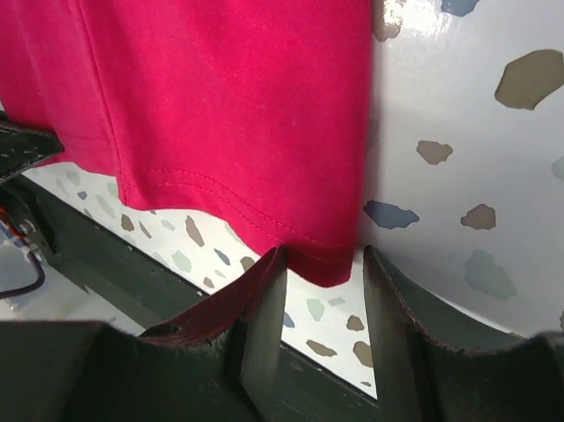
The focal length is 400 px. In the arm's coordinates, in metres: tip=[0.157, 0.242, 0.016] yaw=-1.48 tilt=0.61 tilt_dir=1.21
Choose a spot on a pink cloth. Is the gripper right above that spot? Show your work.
Pink cloth: at (204, 82)
Spot straight below the gripper: (324, 254)
Error right in the picture ≈ -0.051 m
Error up in the picture ≈ 0.056 m
Picture right, in the arm's axes = (cos(yaw), sin(yaw)) = (cos(-1.48), sin(-1.48)) = (0.091, -0.996)
Picture up, in the arm's axes = (-sin(yaw), cos(yaw)) = (0.996, 0.091)
Move = error right × picture right + error up × picture up = -0.051 × (0.091, -0.996) + 0.056 × (0.996, 0.091) = (0.051, 0.056) m
Goal = tip + move = (0.157, 0.242) + (0.051, 0.056) = (0.208, 0.298) m
Length of the move = √(0.051² + 0.056²) = 0.076 m
Lined up (within 0.02 m)? 0.076 ≥ 0.02, so no
